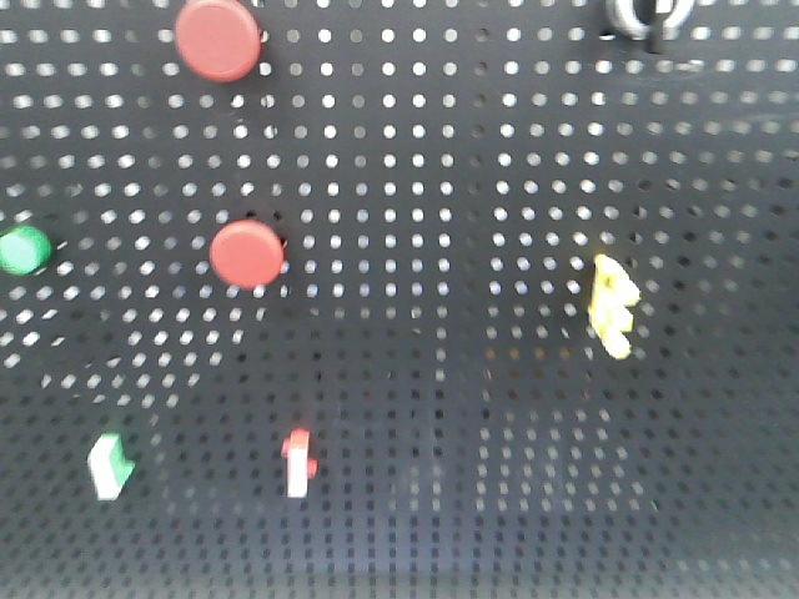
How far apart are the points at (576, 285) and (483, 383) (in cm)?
8.5
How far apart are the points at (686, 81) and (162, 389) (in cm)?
34.9
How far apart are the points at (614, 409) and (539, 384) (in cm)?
5.6
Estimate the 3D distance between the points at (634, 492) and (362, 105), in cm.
32.0
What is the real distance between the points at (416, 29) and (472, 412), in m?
0.233
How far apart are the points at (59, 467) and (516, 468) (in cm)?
31.2
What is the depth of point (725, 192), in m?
0.340
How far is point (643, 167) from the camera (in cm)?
33.2
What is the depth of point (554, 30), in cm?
30.0
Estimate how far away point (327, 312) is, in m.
0.367
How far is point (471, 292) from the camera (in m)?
0.363
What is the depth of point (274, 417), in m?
0.399
